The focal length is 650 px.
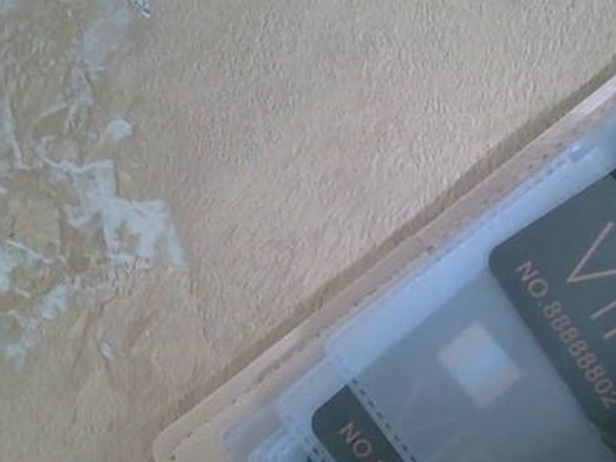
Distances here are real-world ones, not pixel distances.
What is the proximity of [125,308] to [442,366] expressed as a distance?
5.7cm

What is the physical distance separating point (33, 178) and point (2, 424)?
46 mm

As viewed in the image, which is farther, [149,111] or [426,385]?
[149,111]

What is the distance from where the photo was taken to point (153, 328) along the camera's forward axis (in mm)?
116

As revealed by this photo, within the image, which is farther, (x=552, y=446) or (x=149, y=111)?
(x=149, y=111)

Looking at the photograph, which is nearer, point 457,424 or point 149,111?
point 457,424

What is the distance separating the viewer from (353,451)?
10.3 cm

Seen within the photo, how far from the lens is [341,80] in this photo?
11.5cm

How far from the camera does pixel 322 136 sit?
0.377ft

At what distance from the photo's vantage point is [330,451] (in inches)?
4.10

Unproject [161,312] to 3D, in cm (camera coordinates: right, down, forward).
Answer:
(-2.6, 1.5, 11.6)

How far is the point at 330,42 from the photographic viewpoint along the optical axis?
0.12 m

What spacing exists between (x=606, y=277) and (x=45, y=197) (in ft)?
0.32

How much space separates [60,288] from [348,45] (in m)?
0.07

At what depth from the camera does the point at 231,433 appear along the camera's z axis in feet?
0.37

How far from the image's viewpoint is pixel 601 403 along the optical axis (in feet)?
0.31

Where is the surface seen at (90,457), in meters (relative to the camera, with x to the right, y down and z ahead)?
(-0.039, 0.041, 0.116)

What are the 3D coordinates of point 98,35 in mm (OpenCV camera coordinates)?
(-38, -36, 124)

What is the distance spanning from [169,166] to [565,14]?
74 millimetres

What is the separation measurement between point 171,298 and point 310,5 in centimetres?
5.8

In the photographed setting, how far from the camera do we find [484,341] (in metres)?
0.10
